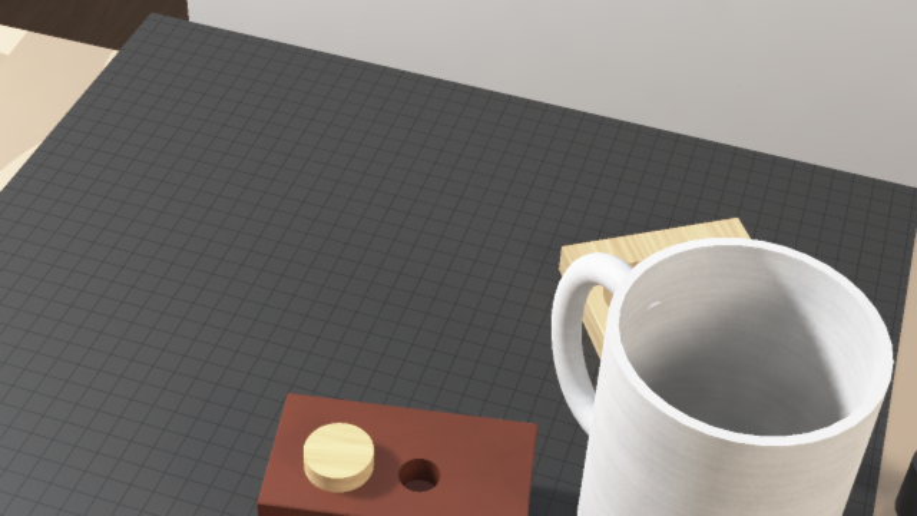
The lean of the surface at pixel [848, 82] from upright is 0°.
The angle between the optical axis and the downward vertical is 46°.
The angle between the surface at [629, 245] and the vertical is 90°.
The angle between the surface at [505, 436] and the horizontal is 0°.
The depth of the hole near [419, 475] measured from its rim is 1.1 centimeters.
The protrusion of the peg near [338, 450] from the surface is 0.7 centimeters.
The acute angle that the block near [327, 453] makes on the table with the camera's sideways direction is 7°.
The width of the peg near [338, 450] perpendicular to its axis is 2.2 centimeters.
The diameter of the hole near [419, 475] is 1.3 centimeters.
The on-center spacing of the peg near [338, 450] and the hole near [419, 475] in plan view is 2.6 centimeters.
